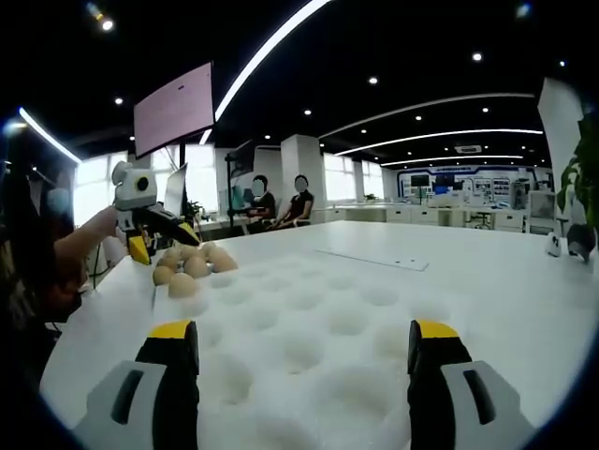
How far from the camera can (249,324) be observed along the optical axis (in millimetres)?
148

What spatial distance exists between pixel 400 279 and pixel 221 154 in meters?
5.323

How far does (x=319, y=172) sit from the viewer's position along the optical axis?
15.560ft

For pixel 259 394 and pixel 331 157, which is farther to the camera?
pixel 331 157

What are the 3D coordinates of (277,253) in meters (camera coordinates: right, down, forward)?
(-0.066, 0.057, 0.521)

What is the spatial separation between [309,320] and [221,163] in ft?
17.248

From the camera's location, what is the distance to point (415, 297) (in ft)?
0.544

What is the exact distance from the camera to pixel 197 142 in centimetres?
407.8

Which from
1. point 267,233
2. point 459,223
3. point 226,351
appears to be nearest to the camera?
point 226,351

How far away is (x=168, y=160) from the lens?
152.90 inches

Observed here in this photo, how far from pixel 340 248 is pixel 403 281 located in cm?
25.8

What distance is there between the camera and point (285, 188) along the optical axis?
4823mm

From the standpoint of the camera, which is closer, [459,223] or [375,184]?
[459,223]

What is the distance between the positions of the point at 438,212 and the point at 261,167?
438.6 cm

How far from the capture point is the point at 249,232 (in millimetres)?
2460

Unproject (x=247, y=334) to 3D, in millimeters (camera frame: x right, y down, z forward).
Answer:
(-43, 79, 135)

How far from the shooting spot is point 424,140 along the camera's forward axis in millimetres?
4584

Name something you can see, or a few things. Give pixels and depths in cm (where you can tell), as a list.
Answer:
- desk (487, 272)
- eggs (192, 264): 26.5 cm
- white tray (309, 328): 14.1 cm
